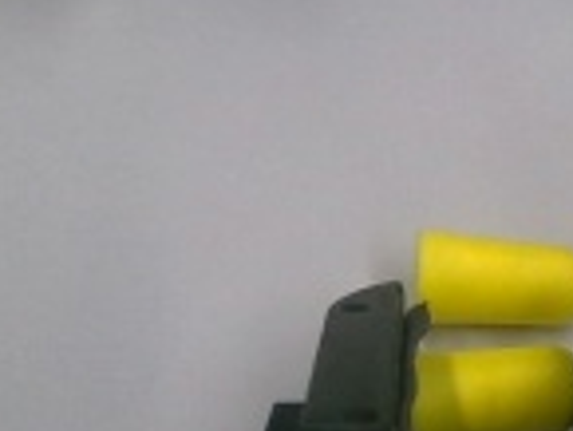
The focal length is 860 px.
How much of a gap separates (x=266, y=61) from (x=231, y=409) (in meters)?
0.07

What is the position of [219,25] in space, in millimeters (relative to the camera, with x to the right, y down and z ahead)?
(-11, -34, 163)

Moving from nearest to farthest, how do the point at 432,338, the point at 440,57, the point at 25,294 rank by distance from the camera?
the point at 432,338 → the point at 25,294 → the point at 440,57

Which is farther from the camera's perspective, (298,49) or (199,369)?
(298,49)

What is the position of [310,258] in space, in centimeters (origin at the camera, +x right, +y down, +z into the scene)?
(0.4, 0.7, 12.9)

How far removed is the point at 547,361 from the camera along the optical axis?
95 mm

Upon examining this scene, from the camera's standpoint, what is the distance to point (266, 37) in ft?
0.52

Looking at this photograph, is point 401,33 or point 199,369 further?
point 401,33

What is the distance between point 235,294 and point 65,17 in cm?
7.1

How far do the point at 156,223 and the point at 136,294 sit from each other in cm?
1.3

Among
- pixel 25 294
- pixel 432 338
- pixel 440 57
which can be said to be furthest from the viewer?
pixel 440 57

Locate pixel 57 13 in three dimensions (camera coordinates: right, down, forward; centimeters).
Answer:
(-4.1, -3.6, 16.9)

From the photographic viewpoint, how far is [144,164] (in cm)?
14.4

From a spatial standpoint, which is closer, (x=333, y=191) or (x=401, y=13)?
(x=333, y=191)

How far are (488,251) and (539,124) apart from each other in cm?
4.8

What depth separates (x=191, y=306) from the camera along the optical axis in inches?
4.95

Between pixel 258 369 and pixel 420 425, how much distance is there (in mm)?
32

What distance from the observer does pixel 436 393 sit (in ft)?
0.30

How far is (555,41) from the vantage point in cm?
15.3

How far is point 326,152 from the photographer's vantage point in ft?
0.47

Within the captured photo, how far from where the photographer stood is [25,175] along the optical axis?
145 millimetres

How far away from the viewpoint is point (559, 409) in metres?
0.10
